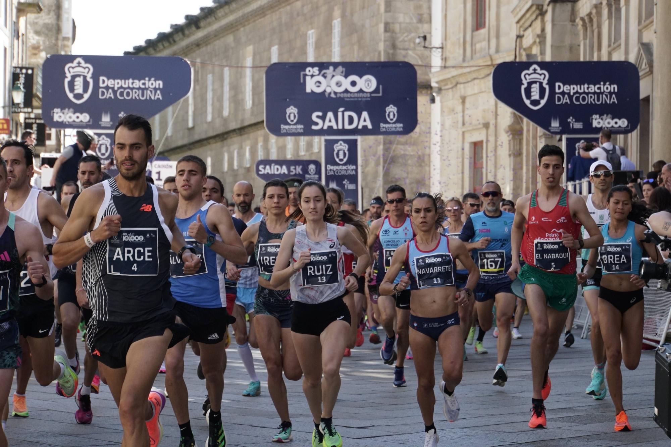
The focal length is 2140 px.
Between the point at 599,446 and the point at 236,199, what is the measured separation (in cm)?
597

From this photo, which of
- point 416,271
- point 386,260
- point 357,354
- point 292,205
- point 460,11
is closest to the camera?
point 416,271

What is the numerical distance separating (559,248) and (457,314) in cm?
164

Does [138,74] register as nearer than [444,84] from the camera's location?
Yes

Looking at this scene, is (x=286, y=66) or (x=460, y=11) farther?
(x=460, y=11)

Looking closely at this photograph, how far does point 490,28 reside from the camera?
213 feet

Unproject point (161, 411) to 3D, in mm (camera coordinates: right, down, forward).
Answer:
(-1451, 1570, 17844)

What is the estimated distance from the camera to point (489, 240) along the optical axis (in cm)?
2325

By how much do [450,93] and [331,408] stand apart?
55.2m

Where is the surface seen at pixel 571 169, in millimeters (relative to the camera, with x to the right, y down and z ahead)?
(3635, -828, 32925)

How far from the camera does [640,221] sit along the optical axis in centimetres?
1843

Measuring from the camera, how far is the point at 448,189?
68.7 meters

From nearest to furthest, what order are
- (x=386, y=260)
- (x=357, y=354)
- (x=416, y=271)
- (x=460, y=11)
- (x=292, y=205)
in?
(x=416, y=271), (x=292, y=205), (x=386, y=260), (x=357, y=354), (x=460, y=11)

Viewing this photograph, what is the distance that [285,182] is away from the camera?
20.0m

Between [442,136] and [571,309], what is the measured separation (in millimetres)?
40794

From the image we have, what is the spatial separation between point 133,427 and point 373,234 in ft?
45.6

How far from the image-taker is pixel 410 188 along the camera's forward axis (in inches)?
3117

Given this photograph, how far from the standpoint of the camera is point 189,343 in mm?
28410

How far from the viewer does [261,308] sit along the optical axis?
53.8ft

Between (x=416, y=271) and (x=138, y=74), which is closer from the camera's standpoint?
(x=416, y=271)

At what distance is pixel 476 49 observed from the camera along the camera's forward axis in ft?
218

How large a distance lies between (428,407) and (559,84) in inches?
633

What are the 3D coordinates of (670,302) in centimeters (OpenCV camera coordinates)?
(414, 98, 2638)
